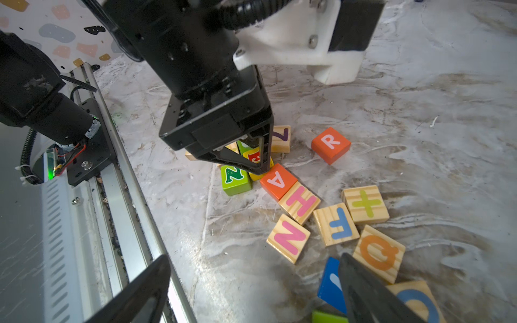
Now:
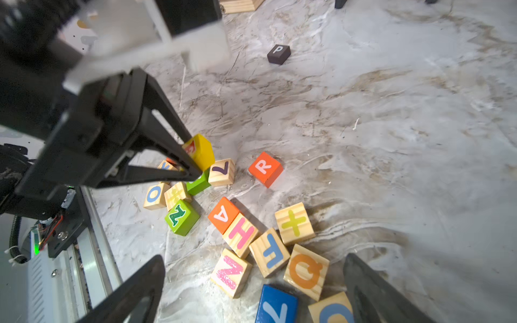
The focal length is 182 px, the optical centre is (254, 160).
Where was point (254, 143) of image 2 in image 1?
[313, 117]
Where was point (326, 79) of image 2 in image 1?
[400, 69]
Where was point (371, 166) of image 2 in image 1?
[450, 166]
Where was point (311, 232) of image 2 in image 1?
[386, 217]
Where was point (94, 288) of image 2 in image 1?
[120, 226]
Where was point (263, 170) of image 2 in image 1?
[330, 145]
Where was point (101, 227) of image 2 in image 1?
[129, 165]
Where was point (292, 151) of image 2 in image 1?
[358, 134]
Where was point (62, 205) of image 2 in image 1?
[86, 134]
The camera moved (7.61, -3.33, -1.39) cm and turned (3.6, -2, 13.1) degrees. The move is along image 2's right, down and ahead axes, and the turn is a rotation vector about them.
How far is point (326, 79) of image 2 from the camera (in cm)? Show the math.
Same point in image 1: (400, 69)
Lens distortion: small, but non-square pixels can throw off triangulation
Depth by eye ≈ 26.5 cm
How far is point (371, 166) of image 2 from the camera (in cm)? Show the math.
Same point in image 1: (450, 166)
Lens distortion: small
Corrected for the turn = (450, 166) rotated by (-3.6, 2, -13.1) degrees = (461, 131)
Disparity in x = 461 - 371 = 90 px
Pixels from centre = 461 - 254 = 207 px
Depth = (focal length · move right - pixels from centre · move ahead) / disparity = (182 · 7.61 - 207 · (-1.39)) / 90 = (1385.02 - (-287.73)) / 90 = 1672.75 / 90 = 18.6 cm
